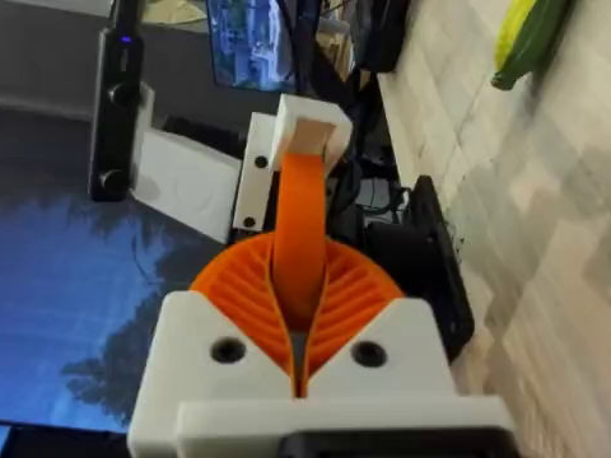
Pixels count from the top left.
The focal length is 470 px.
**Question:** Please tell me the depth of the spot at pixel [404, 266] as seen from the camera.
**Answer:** roughly 0.43 metres

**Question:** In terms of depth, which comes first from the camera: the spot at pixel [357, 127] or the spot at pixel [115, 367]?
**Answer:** the spot at pixel [357, 127]

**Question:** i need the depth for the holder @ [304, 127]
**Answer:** roughly 0.22 metres

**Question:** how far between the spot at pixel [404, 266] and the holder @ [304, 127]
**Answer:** roughly 0.24 metres

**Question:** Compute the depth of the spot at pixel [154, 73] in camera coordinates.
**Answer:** roughly 2.71 metres

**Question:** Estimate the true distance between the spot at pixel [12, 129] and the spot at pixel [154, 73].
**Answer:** roughly 0.94 metres

